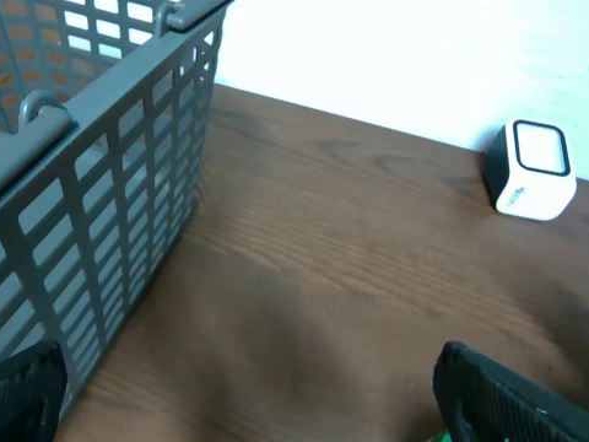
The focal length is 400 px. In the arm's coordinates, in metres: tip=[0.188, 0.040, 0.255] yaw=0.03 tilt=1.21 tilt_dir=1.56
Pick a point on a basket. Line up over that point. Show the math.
Basket: at (30, 102)
Where the gripper would land: below the image
Gap right in the image ≈ -0.075 m
Gap up in the image ≈ 0.077 m
Image right, in the arm's axes = (cos(yaw), sin(yaw)) = (cos(0.03), sin(0.03)) = (1.000, 0.030)
Image up, in the arm's axes = (-sin(yaw), cos(yaw)) = (-0.030, 1.000)
Move = gap right × image right + gap up × image up = -0.075 × (1.000, 0.030) + 0.077 × (-0.030, 1.000) = (-0.077, 0.075) m
Goal = tip + move = (0.188, 0.040) + (-0.077, 0.075) = (0.111, 0.115) m
Length of the move = √((-0.077)² + 0.075²) = 0.107 m
Lined up before the move (within 0.02 m)? 0.107 ≥ 0.02, so no
